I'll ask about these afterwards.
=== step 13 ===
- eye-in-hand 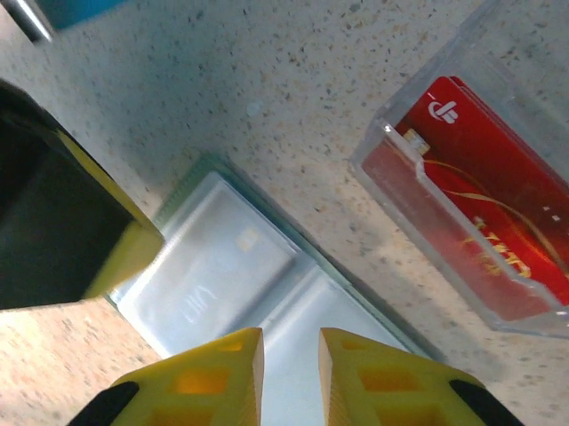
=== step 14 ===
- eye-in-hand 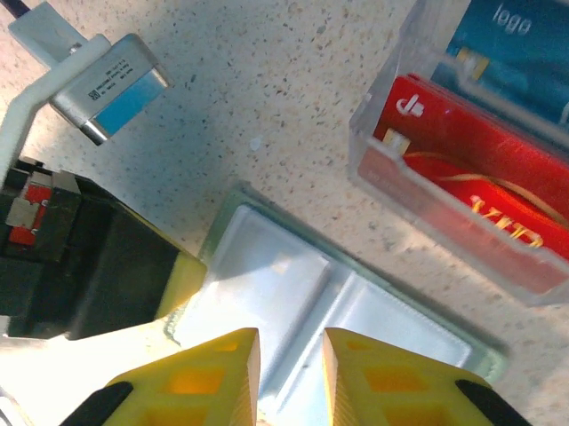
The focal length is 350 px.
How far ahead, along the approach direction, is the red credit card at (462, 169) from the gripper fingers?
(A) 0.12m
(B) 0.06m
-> B
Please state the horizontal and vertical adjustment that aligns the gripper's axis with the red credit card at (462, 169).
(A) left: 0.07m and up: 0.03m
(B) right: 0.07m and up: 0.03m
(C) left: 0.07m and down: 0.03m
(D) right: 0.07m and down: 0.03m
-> B
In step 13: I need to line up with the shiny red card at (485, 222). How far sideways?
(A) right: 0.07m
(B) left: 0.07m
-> A
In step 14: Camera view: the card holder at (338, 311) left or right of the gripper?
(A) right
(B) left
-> A
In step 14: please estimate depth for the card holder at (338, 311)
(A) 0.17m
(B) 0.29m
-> A
